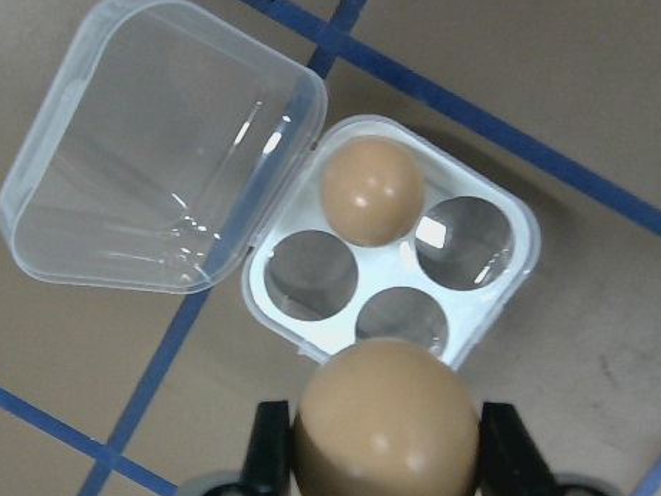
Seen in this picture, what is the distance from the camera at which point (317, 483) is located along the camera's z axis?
13.9 centimetres

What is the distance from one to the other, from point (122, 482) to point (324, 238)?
179 millimetres

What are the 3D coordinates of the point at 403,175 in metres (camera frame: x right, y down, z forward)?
(0.027, -0.027, 0.247)

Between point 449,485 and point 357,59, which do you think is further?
point 357,59

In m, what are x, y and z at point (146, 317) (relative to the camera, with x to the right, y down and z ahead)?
(-0.090, 0.034, 0.324)

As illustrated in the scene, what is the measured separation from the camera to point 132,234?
0.30 m

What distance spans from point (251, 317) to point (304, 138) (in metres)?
0.09

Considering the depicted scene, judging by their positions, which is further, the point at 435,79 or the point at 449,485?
the point at 435,79

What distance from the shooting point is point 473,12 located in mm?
278

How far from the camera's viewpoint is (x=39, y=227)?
0.31 meters

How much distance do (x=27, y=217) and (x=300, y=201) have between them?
13.4 cm

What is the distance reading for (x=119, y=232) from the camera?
303 mm

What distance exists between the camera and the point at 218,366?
32.8cm

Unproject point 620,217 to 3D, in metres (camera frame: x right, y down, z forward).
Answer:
(0.128, -0.014, 0.295)

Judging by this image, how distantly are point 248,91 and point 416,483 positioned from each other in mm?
202

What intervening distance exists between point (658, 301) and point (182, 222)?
0.720ft

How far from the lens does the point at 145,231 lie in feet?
1.00

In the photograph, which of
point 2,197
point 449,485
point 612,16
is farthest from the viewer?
point 2,197

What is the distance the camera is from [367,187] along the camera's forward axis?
245mm

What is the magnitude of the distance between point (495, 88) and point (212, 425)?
21.1 centimetres

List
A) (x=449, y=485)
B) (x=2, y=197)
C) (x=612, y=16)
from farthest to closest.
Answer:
(x=2, y=197), (x=612, y=16), (x=449, y=485)

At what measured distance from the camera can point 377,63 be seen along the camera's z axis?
0.29 meters

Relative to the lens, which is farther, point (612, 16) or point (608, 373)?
point (608, 373)
